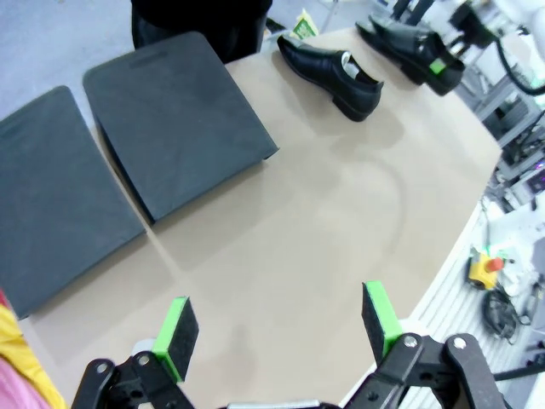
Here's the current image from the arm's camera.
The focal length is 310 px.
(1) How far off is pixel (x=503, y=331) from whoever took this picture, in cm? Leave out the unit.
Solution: 63.6
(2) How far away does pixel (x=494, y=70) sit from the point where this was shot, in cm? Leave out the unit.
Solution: 273.8
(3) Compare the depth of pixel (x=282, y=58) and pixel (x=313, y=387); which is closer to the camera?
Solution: pixel (x=313, y=387)
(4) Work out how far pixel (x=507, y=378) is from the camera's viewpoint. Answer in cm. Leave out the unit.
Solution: 44.4
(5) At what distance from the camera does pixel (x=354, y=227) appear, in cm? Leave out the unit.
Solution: 51.9
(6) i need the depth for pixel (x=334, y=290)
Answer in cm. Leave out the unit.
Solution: 46.4
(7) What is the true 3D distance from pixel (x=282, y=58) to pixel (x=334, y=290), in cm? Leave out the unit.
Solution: 51.2
